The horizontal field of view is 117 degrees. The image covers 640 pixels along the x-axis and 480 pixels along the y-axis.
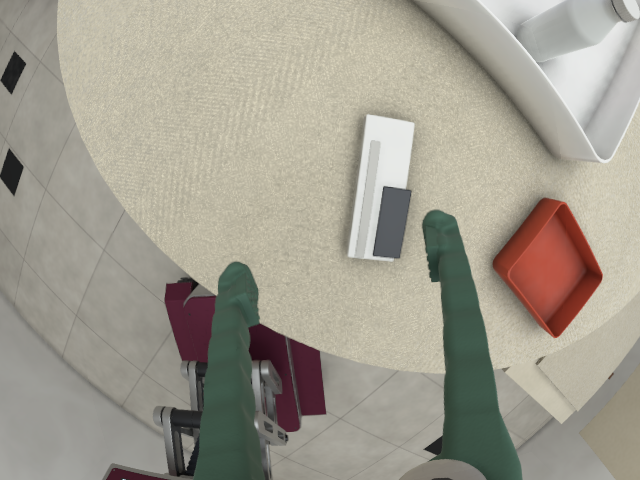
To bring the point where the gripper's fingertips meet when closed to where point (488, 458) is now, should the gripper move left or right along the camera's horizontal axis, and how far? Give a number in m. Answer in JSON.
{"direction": "right", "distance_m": 0.021}

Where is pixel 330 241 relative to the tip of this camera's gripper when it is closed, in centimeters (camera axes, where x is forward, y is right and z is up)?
(19.2, 0.3, 0.7)

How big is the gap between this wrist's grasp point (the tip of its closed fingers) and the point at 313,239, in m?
0.19

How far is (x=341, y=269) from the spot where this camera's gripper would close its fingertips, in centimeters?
20.4

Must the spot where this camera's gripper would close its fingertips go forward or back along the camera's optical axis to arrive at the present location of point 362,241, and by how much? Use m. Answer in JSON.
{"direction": "forward", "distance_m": 0.172}

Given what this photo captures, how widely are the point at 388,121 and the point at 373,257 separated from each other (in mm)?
152

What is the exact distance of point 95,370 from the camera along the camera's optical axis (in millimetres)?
1294

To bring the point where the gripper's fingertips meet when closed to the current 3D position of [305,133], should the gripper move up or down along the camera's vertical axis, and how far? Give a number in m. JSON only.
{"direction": "up", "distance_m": 0.127}

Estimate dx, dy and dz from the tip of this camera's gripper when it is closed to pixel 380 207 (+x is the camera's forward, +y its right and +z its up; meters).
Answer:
(0.163, 0.056, 0.044)

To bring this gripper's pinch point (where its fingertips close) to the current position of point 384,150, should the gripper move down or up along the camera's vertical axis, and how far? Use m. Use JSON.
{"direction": "up", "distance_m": 0.105}

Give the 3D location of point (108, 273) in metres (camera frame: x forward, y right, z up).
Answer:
(1.154, -0.929, -0.147)

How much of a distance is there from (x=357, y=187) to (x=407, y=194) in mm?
56

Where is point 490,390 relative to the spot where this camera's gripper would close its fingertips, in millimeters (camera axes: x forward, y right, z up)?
(-117, 28, -24)

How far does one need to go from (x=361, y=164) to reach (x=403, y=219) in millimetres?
77

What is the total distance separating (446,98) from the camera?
32.4 cm

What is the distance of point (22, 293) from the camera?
117.5 cm

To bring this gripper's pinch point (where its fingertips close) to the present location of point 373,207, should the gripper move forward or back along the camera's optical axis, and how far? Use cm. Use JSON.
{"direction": "forward", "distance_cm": 16.5}

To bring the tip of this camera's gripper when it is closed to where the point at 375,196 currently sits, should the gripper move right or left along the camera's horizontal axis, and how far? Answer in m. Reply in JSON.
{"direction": "right", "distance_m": 0.051}

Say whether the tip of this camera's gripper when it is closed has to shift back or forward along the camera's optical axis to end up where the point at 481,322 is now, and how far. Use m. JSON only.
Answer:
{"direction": "back", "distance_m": 0.096}

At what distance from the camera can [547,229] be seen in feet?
1.20
